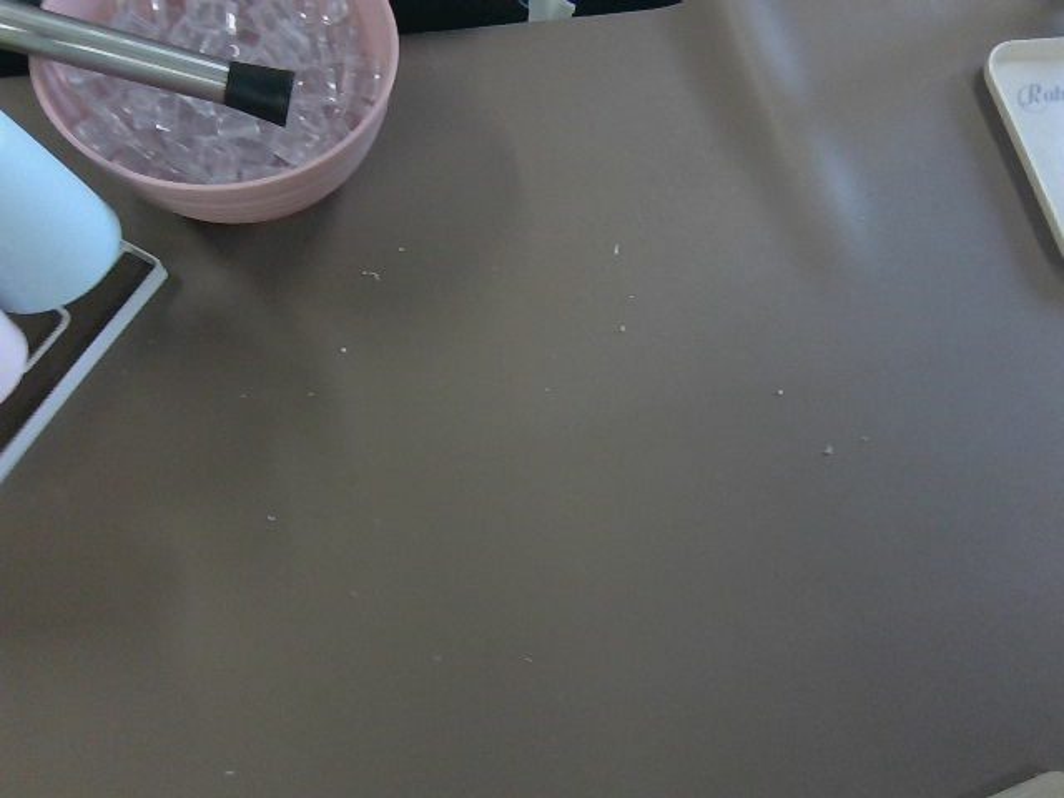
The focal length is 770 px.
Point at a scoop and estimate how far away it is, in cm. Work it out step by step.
Position in the image: (256, 90)
Edges: (138, 80), (148, 38)
Span in the image = sqrt((148 - 138)**2 + (80 - 38)**2) = 43 px
Real span ~ 2.3 cm
Depth = focal length * real span / span in the image = 770 * 2.3 / 43 = 41.2 cm
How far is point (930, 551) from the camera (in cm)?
49.2
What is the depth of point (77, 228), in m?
0.366
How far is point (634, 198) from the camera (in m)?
0.548
